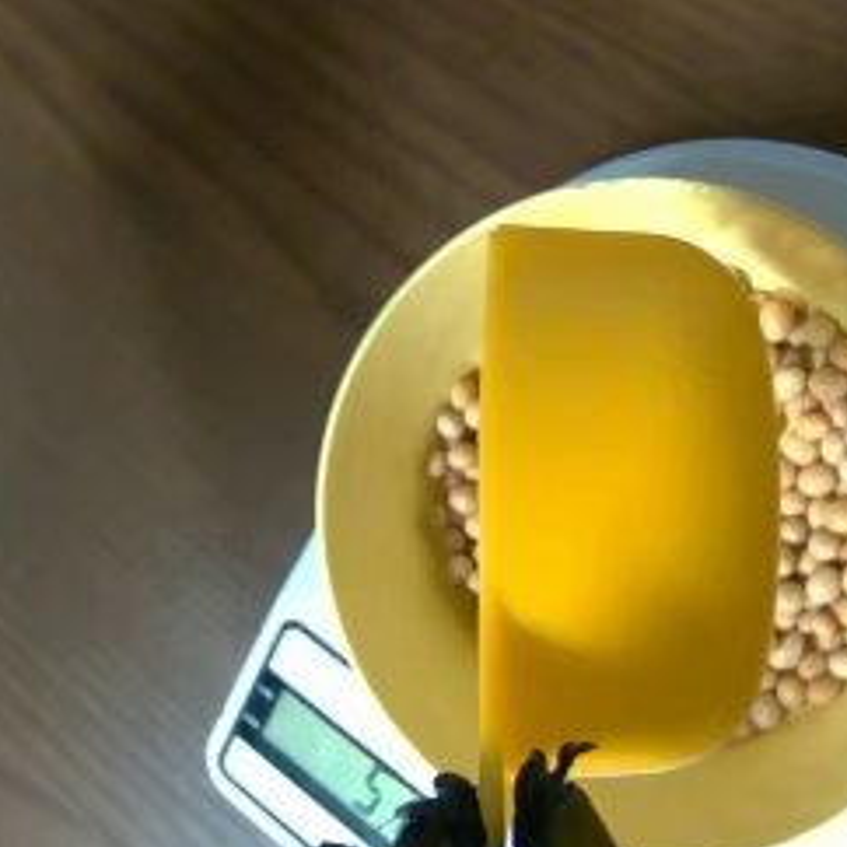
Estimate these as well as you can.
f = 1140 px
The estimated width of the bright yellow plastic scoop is 0.031 meters.
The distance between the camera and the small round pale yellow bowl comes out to 0.206 meters.
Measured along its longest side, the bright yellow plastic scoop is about 0.057 meters.
